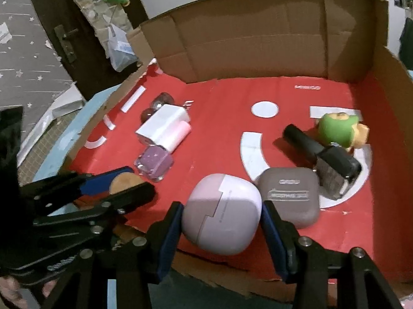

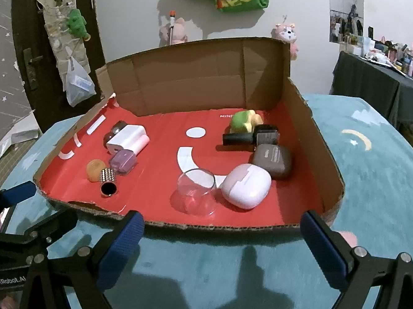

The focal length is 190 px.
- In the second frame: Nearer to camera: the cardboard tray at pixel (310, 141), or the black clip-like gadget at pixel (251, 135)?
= cardboard tray
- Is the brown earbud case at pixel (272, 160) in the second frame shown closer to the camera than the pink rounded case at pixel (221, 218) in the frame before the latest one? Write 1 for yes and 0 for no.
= 0
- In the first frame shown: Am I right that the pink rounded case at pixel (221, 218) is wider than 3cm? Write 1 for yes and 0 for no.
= 1
